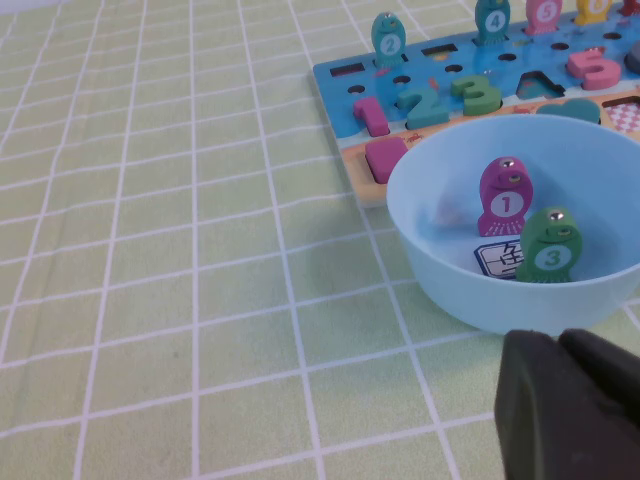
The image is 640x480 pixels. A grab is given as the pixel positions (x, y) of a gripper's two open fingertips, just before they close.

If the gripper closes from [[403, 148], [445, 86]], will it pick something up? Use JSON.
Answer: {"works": false, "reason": "blocked"}

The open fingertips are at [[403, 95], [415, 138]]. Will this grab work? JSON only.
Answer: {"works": true}

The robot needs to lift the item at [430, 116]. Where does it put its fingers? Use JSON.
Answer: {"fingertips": [[417, 82], [439, 149]]}

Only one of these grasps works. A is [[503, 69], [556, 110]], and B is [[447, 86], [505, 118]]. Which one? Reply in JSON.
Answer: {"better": "B", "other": "misses"}

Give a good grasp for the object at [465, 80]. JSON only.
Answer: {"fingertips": [[464, 72], [496, 133]]}

